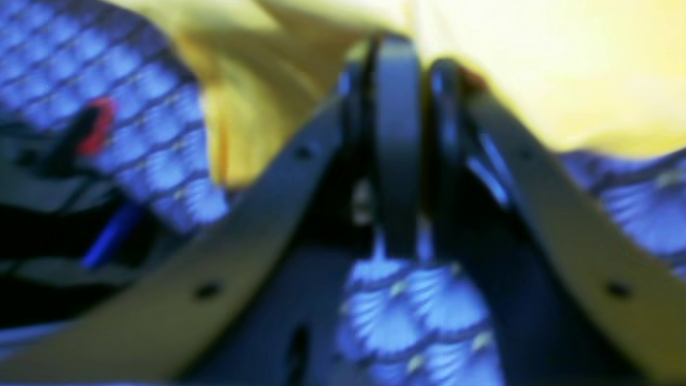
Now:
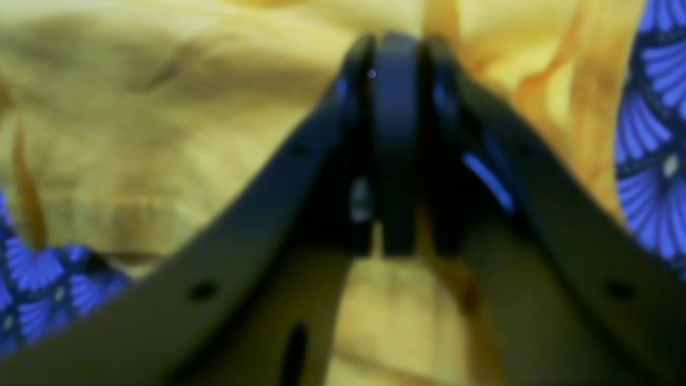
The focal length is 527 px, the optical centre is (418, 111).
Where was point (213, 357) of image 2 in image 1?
on the gripper
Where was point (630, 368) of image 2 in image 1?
on the gripper
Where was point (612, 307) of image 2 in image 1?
on the gripper
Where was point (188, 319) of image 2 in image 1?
on the gripper
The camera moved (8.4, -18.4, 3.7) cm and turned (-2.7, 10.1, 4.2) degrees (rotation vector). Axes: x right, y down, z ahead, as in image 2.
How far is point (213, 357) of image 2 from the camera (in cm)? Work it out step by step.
Same point in image 1: it moves with the camera, so can't triangulate
Estimated depth ~ 5.2 cm
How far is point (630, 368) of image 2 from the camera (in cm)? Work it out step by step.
Same point in image 1: it moves with the camera, so can't triangulate
Estimated depth ~ 5.0 cm
